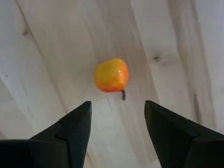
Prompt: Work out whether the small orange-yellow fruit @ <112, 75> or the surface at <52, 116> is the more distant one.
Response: the surface at <52, 116>

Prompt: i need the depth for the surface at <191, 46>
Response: ~148 mm

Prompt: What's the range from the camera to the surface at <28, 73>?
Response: ~137 mm

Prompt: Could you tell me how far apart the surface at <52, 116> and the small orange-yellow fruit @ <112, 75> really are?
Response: ~79 mm

